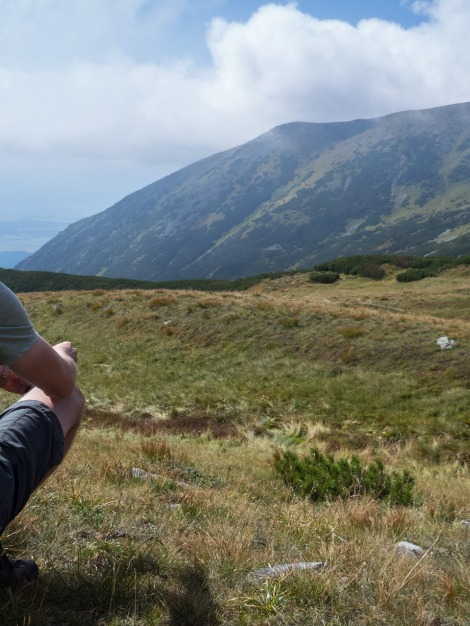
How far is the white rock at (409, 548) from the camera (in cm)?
423.0
